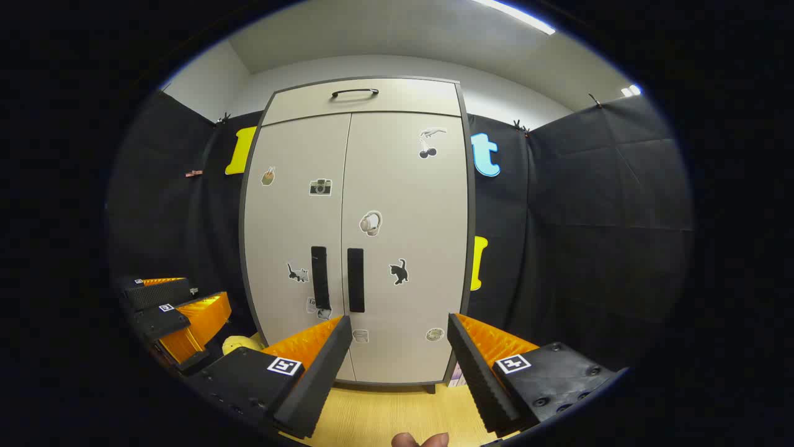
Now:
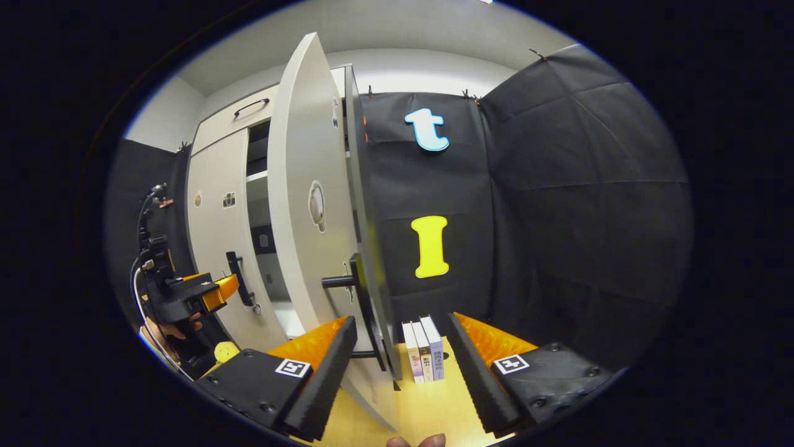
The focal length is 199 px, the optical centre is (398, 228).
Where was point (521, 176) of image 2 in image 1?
[554, 210]
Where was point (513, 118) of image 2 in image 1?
[556, 158]
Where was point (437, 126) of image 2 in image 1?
[491, 153]
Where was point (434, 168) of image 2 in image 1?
[483, 192]
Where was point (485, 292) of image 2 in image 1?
[504, 308]
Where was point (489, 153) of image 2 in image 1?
[530, 185]
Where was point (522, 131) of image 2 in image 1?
[562, 171]
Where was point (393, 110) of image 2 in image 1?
hidden
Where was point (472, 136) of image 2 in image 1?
[517, 167]
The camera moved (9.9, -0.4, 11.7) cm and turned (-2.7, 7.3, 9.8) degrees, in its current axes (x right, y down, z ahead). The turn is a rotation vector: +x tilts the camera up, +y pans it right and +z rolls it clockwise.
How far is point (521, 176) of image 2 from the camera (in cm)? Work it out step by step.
Match in image 1: (554, 210)
Lens distortion: too large to triangulate
Depth by eye: about 63.6 cm
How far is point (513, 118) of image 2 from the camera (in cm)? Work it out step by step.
Match in image 1: (556, 158)
Lens distortion: too large to triangulate
Depth by eye: about 60.0 cm
